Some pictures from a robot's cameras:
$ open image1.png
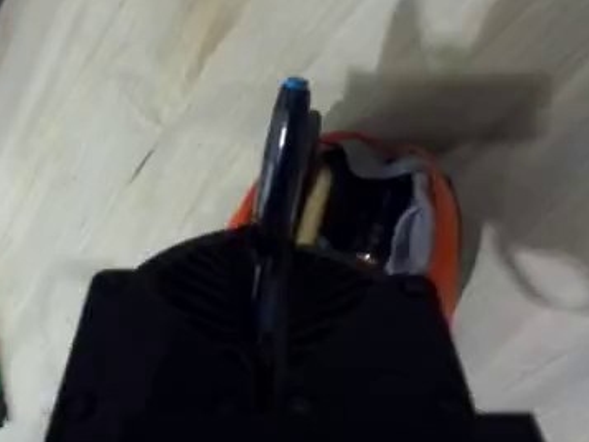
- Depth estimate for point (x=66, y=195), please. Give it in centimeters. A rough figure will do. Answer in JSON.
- {"estimate_cm": 40}
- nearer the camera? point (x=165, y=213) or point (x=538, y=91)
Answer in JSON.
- {"estimate": "point (x=538, y=91)"}
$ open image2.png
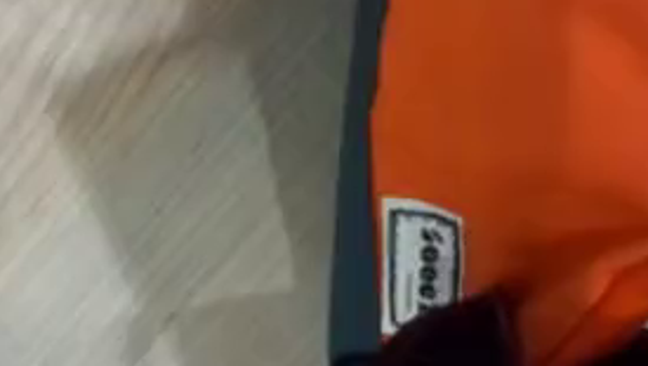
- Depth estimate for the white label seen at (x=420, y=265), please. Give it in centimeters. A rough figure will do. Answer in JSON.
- {"estimate_cm": 19}
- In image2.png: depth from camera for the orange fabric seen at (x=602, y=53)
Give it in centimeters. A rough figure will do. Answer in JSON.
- {"estimate_cm": 15}
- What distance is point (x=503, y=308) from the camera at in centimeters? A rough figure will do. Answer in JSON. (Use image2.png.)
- {"estimate_cm": 17}
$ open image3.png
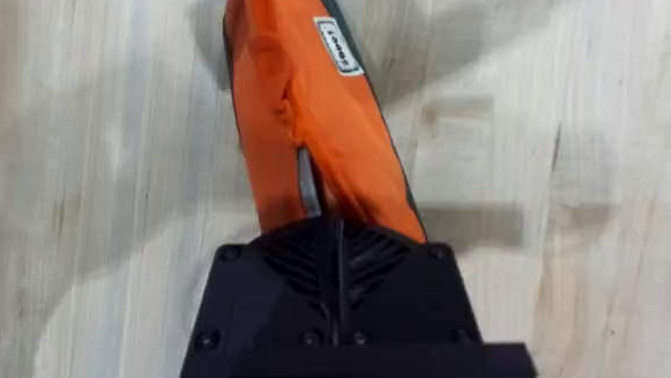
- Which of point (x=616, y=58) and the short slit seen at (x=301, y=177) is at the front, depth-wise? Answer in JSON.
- {"estimate": "short slit seen at (x=301, y=177)"}
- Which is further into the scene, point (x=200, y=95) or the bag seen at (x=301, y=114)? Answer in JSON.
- {"estimate": "point (x=200, y=95)"}
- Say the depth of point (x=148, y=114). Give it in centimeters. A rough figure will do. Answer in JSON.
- {"estimate_cm": 30}
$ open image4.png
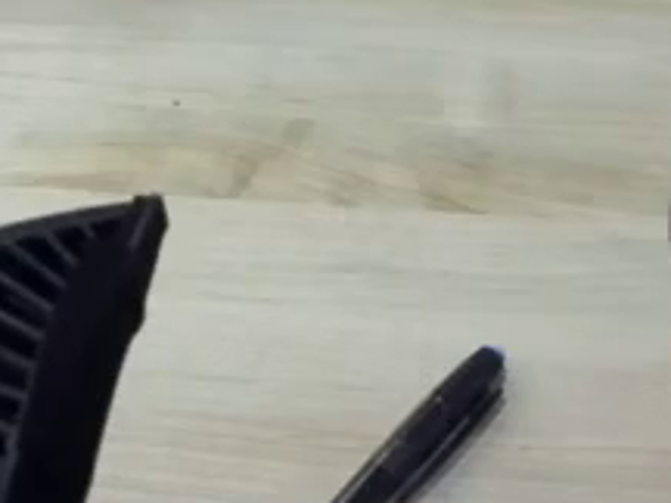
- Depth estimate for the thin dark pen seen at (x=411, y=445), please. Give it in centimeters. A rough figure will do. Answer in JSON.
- {"estimate_cm": 33}
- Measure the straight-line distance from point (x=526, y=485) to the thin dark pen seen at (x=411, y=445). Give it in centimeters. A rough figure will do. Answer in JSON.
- {"estimate_cm": 3}
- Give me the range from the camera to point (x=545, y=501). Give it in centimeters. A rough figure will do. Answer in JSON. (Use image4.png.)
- {"estimate_cm": 32}
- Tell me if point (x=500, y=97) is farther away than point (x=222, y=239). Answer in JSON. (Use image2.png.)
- {"estimate": false}
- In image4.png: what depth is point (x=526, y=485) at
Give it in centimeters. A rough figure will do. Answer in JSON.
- {"estimate_cm": 33}
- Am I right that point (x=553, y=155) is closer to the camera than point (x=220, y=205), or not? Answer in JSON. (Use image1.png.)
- {"estimate": true}
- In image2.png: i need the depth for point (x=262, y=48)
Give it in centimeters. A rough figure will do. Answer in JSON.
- {"estimate_cm": 23}
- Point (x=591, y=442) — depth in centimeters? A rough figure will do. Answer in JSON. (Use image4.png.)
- {"estimate_cm": 34}
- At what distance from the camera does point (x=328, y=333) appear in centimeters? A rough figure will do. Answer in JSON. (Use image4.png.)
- {"estimate_cm": 37}
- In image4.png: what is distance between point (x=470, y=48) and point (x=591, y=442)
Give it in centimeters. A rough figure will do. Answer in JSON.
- {"estimate_cm": 19}
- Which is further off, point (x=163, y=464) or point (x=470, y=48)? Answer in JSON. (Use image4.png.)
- {"estimate": "point (x=470, y=48)"}
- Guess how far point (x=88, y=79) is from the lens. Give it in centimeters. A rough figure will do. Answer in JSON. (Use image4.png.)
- {"estimate_cm": 46}
